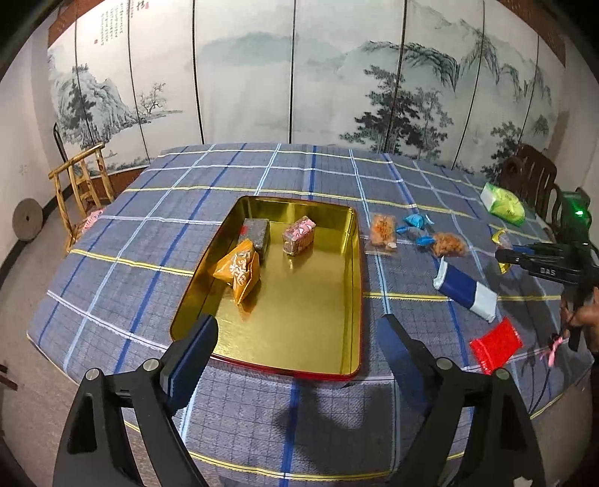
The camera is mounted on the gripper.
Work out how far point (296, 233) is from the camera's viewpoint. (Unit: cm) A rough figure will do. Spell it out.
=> Thirty centimetres.
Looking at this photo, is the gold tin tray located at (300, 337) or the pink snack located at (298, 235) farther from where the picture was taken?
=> The pink snack.
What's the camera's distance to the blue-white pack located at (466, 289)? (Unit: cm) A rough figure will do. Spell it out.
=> Twenty-seven centimetres.
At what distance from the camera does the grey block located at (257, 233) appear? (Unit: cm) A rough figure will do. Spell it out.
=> Thirty-one centimetres.
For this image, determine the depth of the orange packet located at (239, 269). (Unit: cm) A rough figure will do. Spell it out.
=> Twenty-five centimetres.
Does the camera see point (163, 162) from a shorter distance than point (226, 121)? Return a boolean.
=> True
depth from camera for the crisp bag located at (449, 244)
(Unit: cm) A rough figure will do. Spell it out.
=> Thirty-three centimetres.
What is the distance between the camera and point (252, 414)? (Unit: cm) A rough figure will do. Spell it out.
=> Eighteen centimetres.
